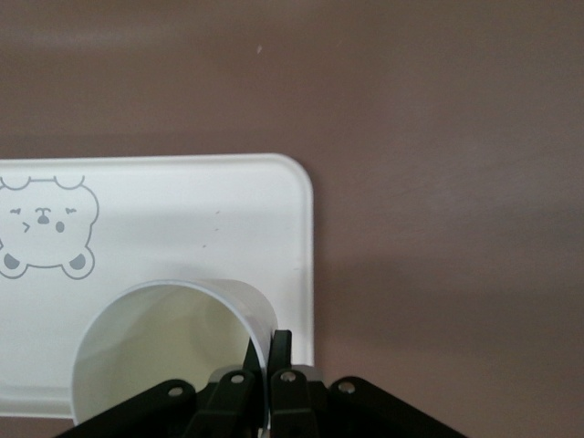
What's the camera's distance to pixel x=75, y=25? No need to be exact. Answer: ~12 in.
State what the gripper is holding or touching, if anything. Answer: The gripper is gripping the rim of a white cup.
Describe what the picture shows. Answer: A black gripper holds the rim of a white cup over a white tray with a grey cartoon bear face drawn on it, on a plain brown surface.
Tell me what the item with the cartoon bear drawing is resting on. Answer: The white tray with the bear drawing is resting on a brown surface.
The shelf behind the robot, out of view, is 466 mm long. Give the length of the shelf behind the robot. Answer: The shelf behind the robot is 466 mm long.
